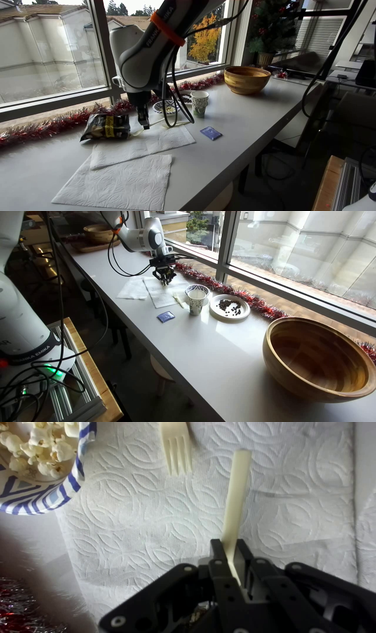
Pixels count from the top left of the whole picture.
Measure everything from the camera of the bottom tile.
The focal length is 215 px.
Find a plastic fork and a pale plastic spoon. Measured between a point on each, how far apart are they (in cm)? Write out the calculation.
Plastic fork: at (177, 451), depth ≈ 18.9 cm
Pale plastic spoon: at (236, 495), depth ≈ 14.6 cm
Offset in the image plane ≈ 6.2 cm
Depth offset = 18.9 - 14.6 = 4.3 cm
Straight-line distance = √(offset in the image plane² + depth offset²) = √(6.2² + 4.3²) = 7.5 cm
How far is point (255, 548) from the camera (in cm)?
20.6
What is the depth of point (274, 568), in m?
0.12
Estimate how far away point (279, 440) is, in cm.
17.9
